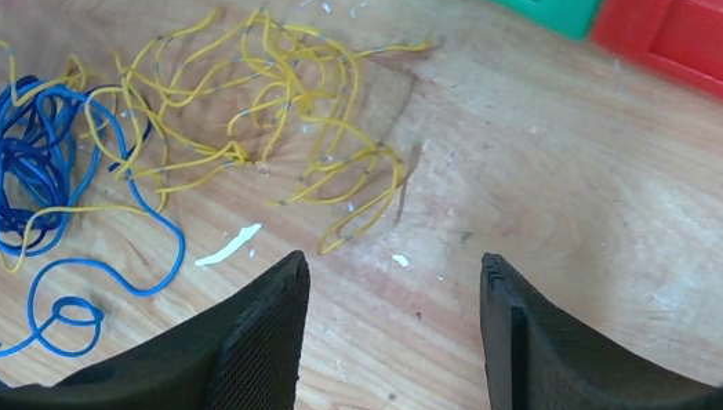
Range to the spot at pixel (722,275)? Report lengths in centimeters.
17.5 cm
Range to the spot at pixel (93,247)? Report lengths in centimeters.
26.7 cm
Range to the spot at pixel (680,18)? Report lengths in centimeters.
13.8 cm
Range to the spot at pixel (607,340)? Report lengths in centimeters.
8.7 cm
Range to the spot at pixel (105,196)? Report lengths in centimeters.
26.3 cm
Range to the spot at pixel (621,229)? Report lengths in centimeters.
18.6 cm
